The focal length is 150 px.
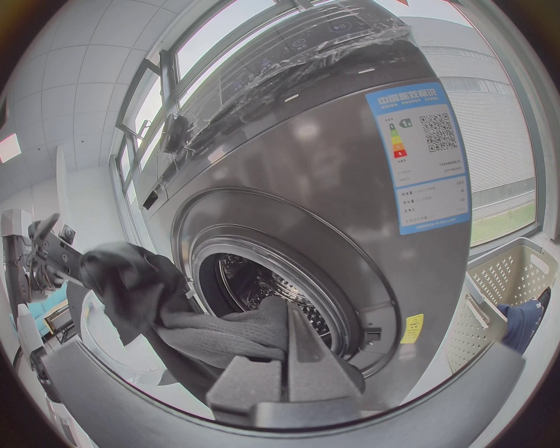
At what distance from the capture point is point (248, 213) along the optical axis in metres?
0.171

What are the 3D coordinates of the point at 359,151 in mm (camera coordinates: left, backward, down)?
(-59, -97, -53)

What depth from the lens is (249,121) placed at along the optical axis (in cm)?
12.4

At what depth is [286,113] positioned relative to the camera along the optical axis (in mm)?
109

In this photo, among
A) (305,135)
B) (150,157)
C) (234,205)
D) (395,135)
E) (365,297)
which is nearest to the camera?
(395,135)

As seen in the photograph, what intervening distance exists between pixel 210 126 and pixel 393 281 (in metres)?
0.241

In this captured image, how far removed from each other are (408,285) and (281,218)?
0.461 ft

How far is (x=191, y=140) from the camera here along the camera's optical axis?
154 millimetres

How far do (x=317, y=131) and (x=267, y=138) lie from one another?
46mm

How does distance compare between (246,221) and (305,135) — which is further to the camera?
(246,221)

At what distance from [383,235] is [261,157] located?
0.416 ft

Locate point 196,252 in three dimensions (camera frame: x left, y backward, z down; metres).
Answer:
(0.152, -0.251, 0.053)

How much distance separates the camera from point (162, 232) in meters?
0.300

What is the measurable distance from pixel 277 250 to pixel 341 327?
0.130 m

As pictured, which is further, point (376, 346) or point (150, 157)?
point (150, 157)

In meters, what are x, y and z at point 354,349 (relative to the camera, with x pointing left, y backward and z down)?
(-0.108, -0.166, 0.183)

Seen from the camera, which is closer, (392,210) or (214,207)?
(392,210)

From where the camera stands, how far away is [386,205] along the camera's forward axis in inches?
3.97

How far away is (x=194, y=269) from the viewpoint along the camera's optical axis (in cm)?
27.8

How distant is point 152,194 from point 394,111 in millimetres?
401

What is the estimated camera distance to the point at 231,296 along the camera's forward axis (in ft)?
1.255

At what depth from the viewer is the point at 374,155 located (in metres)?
0.094

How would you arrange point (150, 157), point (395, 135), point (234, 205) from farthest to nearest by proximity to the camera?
point (150, 157), point (234, 205), point (395, 135)
